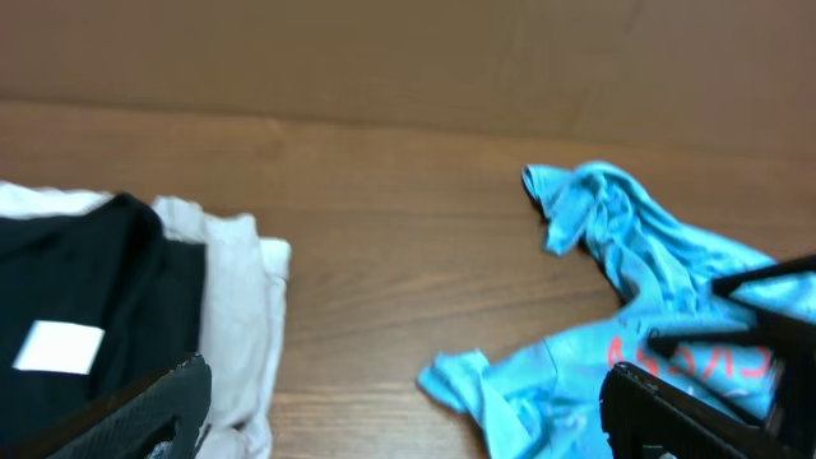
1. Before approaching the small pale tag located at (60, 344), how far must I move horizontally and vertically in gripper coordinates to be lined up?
It's 0.198m to the left and 0.089m down.
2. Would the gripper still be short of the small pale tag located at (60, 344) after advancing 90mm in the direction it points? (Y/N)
Y
